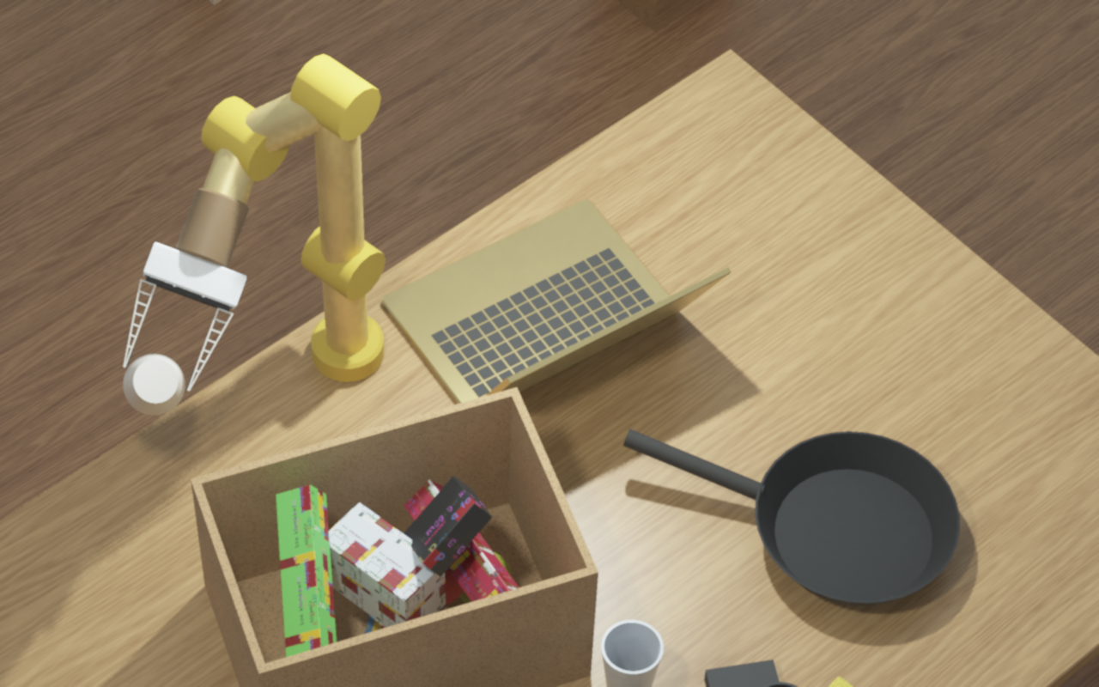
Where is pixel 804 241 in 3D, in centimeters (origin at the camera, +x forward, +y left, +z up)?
(365.4, -32.5, 12.9)

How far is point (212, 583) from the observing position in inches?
126.97

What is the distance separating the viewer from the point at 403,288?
357.6 cm

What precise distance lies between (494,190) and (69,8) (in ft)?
2.709

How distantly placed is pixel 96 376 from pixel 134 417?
0.101 metres

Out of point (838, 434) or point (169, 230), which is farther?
point (169, 230)

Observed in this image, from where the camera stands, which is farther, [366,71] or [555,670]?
[366,71]

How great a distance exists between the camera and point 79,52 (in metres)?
4.839

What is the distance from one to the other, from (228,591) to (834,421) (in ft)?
2.696

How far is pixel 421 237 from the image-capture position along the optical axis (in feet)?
15.153

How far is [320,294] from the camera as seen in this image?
4543 mm

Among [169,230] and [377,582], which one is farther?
[169,230]

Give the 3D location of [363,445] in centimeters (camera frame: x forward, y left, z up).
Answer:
(319.7, 20.7, -11.3)

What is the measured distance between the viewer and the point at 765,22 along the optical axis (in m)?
4.922

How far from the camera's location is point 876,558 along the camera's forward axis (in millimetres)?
3364

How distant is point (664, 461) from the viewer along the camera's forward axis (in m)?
3.378

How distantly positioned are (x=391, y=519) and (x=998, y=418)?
757mm
